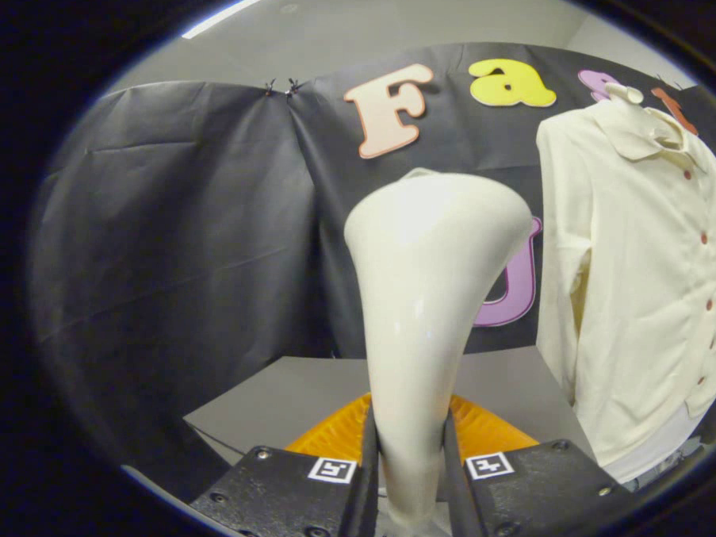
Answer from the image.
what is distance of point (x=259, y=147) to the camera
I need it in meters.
About 0.682 meters from the camera.

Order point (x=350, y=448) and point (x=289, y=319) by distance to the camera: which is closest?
Should be point (x=350, y=448).

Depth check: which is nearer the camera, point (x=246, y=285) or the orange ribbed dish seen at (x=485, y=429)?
The orange ribbed dish seen at (x=485, y=429) is closer to the camera.

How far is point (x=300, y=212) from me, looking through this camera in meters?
Around 0.707 meters.

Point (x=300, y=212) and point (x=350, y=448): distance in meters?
0.698 meters or so.

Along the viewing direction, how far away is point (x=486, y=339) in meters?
Roughly 0.530 meters from the viewpoint.

